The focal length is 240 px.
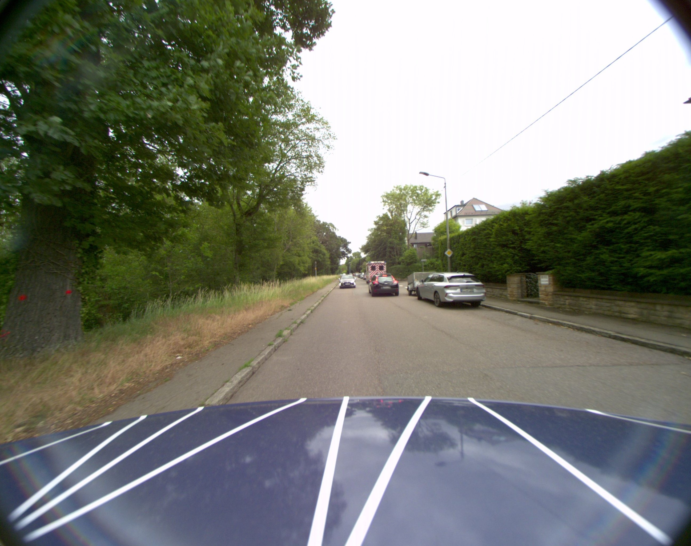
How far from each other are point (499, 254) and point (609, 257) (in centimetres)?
442

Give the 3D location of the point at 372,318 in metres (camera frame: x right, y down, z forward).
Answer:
(0.94, 1.59, 9.01)

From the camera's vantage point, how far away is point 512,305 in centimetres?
1011

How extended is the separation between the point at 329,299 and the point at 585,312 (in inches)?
476

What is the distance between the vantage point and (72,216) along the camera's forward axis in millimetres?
4298

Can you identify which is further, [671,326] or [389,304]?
[389,304]

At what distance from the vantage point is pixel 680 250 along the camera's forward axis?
16.6 feet

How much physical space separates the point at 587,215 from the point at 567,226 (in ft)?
2.28

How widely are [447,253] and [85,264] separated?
16.7 meters

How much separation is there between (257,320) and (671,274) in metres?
10.6

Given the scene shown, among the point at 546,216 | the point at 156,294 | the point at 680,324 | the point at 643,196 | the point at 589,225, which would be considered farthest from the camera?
the point at 156,294

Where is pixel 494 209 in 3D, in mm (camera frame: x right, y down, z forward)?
(23106, -10375, 37961)

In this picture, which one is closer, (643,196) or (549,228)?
(643,196)

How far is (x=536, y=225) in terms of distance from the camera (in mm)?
8905

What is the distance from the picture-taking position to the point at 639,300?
6015 mm

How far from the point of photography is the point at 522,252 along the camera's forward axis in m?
10.3

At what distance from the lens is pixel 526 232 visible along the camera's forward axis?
908 cm

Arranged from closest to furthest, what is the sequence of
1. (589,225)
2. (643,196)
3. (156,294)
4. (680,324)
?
(680,324), (643,196), (589,225), (156,294)

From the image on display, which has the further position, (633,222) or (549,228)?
(549,228)

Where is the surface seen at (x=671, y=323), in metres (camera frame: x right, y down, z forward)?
(7.03, 1.03, 5.24)

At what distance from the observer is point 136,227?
540cm

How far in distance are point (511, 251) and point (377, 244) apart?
115 feet

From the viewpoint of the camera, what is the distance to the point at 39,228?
14.4 ft
